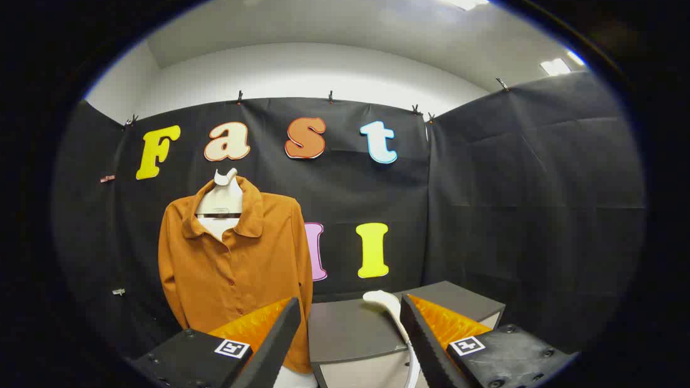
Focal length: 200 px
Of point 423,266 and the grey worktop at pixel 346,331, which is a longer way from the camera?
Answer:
Farther: point 423,266
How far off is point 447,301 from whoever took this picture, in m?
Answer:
Depth: 0.483 m.
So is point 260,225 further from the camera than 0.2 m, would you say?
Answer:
Yes.
